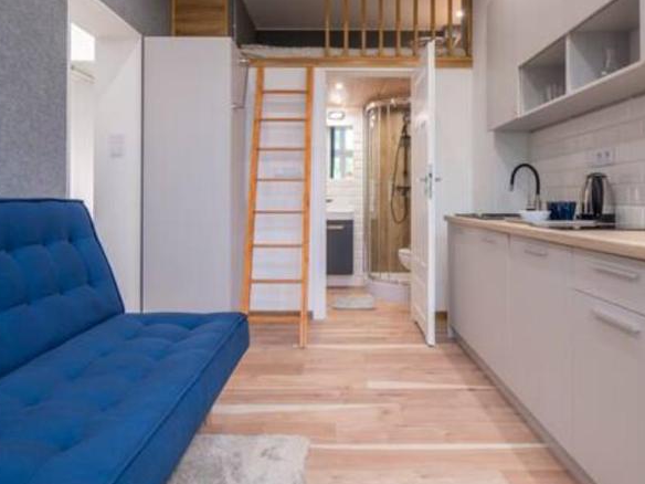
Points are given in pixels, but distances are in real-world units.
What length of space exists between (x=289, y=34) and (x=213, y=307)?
10.4ft

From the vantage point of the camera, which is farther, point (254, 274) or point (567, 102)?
point (254, 274)

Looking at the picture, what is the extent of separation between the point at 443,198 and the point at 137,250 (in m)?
2.20

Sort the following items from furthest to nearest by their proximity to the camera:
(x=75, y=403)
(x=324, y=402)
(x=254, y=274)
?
1. (x=254, y=274)
2. (x=324, y=402)
3. (x=75, y=403)

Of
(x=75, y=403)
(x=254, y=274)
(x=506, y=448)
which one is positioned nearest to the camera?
(x=75, y=403)

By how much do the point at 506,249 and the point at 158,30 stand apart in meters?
2.83

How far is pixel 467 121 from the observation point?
12.1ft

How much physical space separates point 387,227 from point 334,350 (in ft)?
8.87

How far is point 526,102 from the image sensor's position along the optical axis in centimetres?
285

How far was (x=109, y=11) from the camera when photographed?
109 inches

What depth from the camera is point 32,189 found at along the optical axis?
210 centimetres

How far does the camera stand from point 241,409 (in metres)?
2.41

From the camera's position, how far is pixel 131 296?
3.38 meters

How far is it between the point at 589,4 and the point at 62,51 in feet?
7.65

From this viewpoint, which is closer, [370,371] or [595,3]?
[595,3]

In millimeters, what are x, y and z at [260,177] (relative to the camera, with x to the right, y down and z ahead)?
(-509, -547, 4081)

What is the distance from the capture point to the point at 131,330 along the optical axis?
189 cm

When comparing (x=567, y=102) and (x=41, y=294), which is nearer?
(x=41, y=294)

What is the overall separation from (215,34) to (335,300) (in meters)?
2.60

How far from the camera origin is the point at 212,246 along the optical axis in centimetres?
338

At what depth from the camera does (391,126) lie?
5.67 meters

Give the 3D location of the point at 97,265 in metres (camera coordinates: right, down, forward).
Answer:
(-0.92, 0.09, 2.10)

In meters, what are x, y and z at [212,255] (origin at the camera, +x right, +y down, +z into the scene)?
(-0.73, 0.08, 3.39)
